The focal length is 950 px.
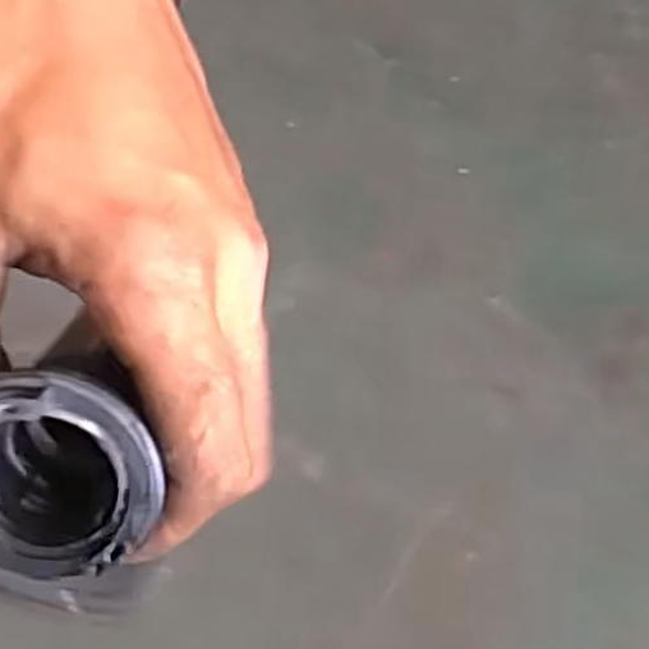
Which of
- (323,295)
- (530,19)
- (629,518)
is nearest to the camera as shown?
(629,518)

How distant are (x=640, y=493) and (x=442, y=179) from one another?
0.704ft

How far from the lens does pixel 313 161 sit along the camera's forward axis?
1.919ft

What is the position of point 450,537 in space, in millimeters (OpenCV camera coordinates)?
(64, 109, 482)

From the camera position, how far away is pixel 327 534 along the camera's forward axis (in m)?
0.484

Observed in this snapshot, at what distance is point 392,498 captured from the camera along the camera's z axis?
49.0 centimetres

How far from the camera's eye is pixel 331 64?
0.610 meters

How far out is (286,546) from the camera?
1.587 feet

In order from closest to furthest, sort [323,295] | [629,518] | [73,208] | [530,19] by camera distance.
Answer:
[73,208] < [629,518] < [323,295] < [530,19]

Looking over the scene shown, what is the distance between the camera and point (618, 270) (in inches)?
21.69

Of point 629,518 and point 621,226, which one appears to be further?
point 621,226

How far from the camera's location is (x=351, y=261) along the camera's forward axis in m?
0.557

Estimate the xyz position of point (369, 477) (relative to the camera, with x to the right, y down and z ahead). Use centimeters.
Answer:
(2.4, 8.0, 49.4)

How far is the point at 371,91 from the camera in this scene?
1.976 ft

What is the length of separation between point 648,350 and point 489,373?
0.091m

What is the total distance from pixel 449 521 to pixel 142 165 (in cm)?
34.3

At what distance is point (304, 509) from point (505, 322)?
15.5 centimetres

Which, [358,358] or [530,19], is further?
[530,19]

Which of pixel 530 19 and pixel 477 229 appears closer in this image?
pixel 477 229

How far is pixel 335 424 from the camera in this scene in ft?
1.661

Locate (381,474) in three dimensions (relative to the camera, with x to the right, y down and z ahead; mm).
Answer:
(30, 79, 495)

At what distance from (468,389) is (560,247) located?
107mm

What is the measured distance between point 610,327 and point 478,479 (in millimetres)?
119
